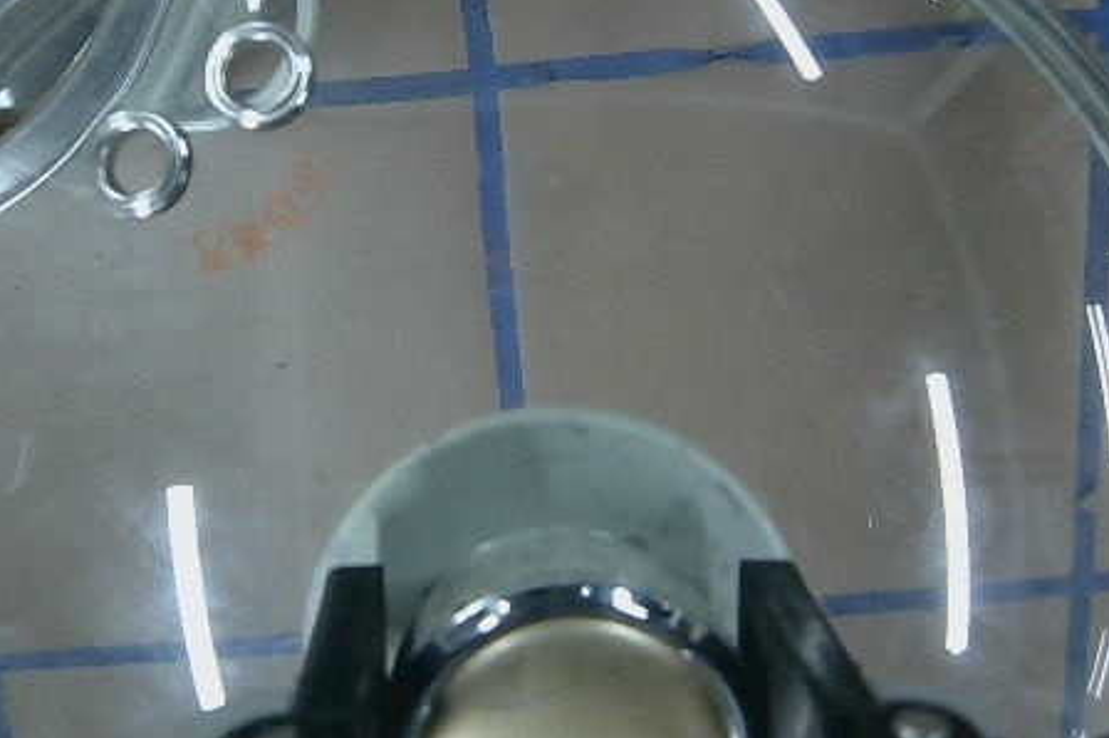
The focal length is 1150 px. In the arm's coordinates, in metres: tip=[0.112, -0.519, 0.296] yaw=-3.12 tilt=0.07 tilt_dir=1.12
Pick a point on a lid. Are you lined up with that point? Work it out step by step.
Lid: at (686, 221)
Going straight down, the gripper lands at: (560, 625)
Offset right in the image ≈ 0.062 m
Offset up in the image ≈ 0.001 m
Image right, in the arm's axes = (cos(yaw), sin(yaw)) = (cos(-3.12), sin(-3.12)) = (-1.000, -0.022)
Image up, in the arm's axes = (-sin(yaw), cos(yaw)) = (0.022, -1.000)
Move = offset right × image right + offset up × image up = 0.062 × (-1.000, -0.022) + 0.001 × (0.022, -1.000) = (-0.062, -0.002) m
Goal = tip + move = (0.112, -0.519) + (-0.062, -0.002) = (0.050, -0.521) m
Length of the move = √((-0.062)² + (-0.002)²) = 0.062 m
Lined up (within 0.02 m)? 0.062 ≥ 0.02, so no
